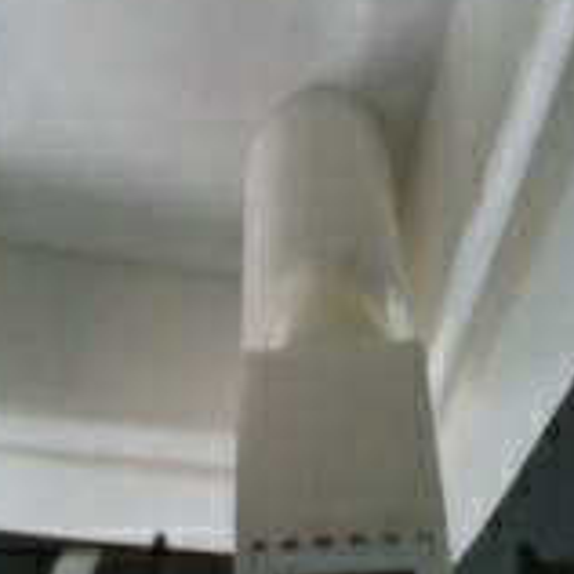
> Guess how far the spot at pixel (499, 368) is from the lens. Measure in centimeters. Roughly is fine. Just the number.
12
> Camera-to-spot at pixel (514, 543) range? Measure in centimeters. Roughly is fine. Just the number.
22
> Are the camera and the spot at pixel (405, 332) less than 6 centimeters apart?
no
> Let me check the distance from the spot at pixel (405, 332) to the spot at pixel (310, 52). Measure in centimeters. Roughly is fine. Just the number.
4
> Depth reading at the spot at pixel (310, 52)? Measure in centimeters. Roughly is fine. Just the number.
11
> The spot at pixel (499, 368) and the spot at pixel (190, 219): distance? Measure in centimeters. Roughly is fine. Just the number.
7
